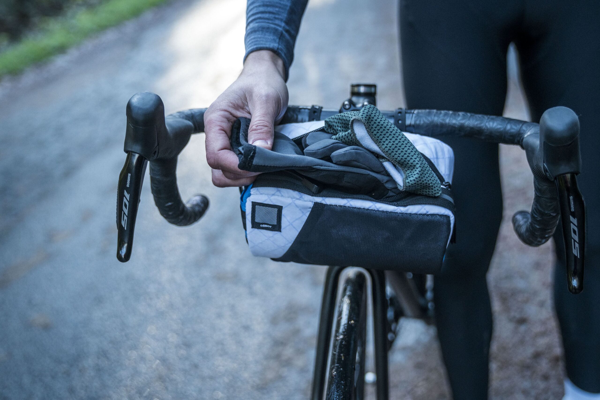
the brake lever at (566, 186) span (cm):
17.1
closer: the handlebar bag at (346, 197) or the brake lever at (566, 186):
brake lever
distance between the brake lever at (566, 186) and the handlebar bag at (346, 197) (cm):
22.0
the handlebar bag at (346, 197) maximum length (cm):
23.2
